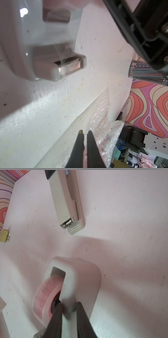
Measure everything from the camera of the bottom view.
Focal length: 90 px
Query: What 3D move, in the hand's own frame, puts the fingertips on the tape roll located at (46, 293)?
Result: Left 29 millimetres; up 2 millimetres; forward 15 millimetres.
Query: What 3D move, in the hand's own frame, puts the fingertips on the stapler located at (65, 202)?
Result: Left 10 millimetres; up 89 millimetres; forward 97 millimetres.
